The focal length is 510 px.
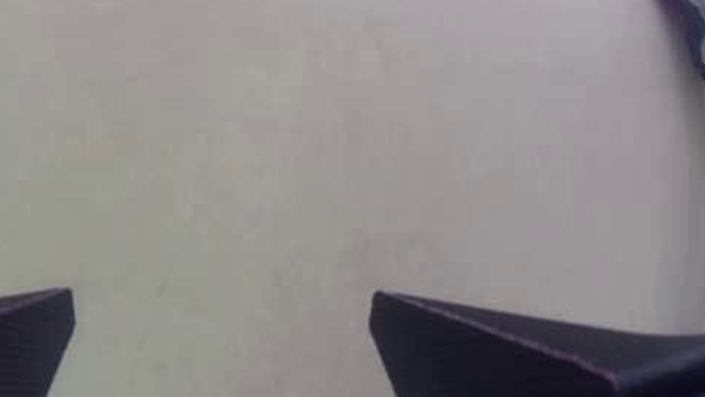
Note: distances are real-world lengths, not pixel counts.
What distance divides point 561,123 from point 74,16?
0.313m

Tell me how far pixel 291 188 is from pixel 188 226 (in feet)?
0.154

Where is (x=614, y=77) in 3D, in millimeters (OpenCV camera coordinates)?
(247, -103, 415)

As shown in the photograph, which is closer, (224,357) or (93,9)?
(93,9)

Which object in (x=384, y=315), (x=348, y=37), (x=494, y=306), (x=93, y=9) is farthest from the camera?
(x=494, y=306)

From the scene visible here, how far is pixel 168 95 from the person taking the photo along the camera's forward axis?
7.03 inches

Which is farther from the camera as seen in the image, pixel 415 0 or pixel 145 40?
pixel 415 0

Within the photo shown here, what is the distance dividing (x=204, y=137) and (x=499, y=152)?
0.591 ft

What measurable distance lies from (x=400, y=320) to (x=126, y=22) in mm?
146

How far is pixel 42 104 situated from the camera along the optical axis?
0.492 feet

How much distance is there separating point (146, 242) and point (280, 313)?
64 mm

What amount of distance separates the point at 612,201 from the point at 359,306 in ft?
0.922

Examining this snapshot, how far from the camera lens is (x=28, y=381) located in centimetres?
7.5

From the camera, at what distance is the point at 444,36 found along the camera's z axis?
271mm

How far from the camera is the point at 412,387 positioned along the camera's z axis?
0.320ft

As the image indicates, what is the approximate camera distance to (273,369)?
203mm

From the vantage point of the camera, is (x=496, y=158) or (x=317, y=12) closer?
(x=317, y=12)

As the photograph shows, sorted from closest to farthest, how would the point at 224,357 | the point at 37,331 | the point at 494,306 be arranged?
the point at 37,331 < the point at 224,357 < the point at 494,306

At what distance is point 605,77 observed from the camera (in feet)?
1.317

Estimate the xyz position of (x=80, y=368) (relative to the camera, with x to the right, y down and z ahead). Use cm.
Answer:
(-9.4, 6.3, 15.6)

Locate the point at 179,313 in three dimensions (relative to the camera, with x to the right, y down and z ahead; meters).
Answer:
(-0.063, 0.044, 0.179)

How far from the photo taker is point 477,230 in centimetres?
28.0

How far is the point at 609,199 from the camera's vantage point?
0.392 meters
